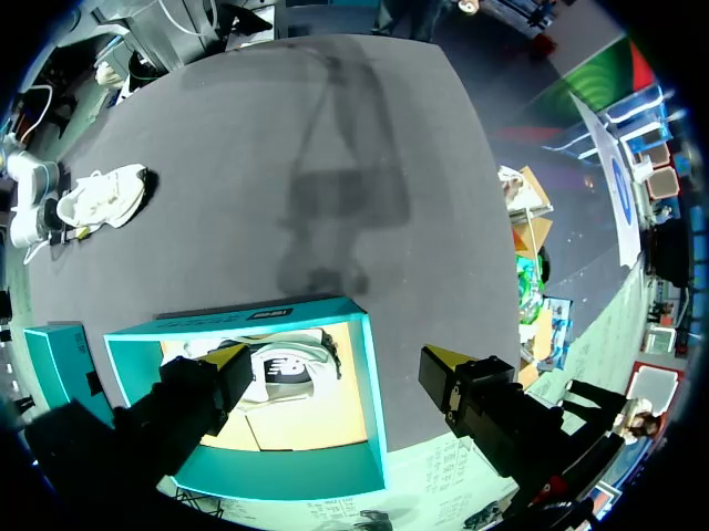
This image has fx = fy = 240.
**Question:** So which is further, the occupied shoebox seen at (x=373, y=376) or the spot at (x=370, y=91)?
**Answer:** The spot at (x=370, y=91) is deeper.

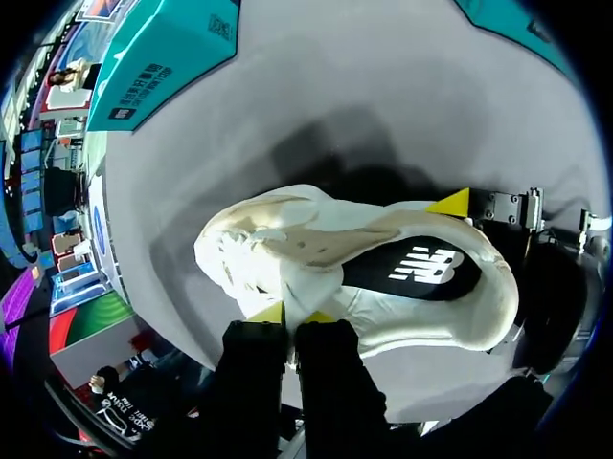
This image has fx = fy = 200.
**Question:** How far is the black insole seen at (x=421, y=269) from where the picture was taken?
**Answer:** I'd estimate 132 millimeters.

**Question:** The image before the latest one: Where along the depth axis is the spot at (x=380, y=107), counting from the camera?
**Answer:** Close to 380 millimeters.

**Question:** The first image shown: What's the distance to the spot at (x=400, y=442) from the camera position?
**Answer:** 371 millimeters from the camera.

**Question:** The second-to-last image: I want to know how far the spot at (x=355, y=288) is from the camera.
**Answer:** About 367 millimeters.

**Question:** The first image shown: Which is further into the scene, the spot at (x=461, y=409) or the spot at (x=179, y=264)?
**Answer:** That's the spot at (x=179, y=264).

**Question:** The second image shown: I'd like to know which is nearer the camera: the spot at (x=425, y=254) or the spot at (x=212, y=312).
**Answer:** The spot at (x=425, y=254).

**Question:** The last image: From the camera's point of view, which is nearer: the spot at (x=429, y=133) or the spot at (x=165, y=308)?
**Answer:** Closer: the spot at (x=429, y=133)

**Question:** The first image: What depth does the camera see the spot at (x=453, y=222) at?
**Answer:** Around 391 millimeters.

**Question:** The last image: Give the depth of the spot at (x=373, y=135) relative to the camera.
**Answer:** Depth: 161 millimeters.

